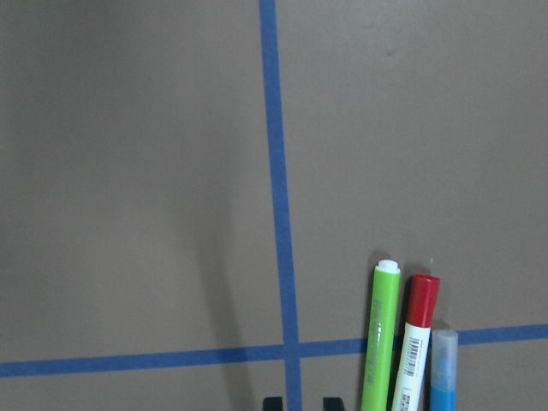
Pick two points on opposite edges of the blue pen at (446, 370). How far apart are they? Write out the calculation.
Real size ≈ 1.5 cm
Opposite edges: (431, 370), (456, 370)
Apparent size = 456 - 431 = 25 px
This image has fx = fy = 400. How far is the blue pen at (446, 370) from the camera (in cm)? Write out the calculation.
Depth = focal length * real size / apparent size = 400 * 1.5 / 25 = 24.0 cm
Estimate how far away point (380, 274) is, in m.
0.25
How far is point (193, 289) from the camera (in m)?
0.25
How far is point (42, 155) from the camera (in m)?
0.24
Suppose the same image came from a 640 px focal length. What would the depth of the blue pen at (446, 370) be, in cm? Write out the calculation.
Depth = focal length * real size / apparent size = 640 * 1.5 / 25 = 38.4 cm
